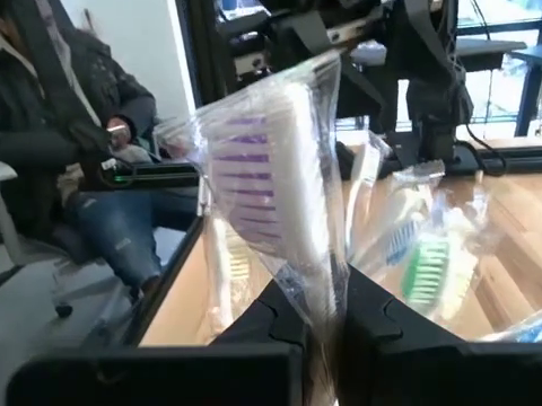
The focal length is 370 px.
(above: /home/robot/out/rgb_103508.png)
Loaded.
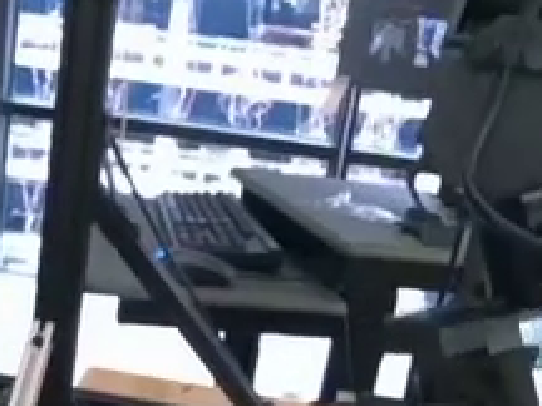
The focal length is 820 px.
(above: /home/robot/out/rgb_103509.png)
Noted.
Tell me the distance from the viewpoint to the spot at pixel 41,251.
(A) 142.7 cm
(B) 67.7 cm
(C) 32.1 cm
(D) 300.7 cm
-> B
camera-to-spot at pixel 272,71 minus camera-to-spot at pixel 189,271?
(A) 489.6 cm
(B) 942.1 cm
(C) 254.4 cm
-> C
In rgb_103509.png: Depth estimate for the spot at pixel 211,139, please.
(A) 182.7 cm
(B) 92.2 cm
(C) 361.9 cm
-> C
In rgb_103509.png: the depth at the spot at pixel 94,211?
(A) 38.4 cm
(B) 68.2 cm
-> B
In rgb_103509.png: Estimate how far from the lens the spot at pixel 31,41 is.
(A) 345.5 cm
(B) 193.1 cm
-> A
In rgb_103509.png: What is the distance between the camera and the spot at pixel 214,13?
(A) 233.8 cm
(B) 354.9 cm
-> B
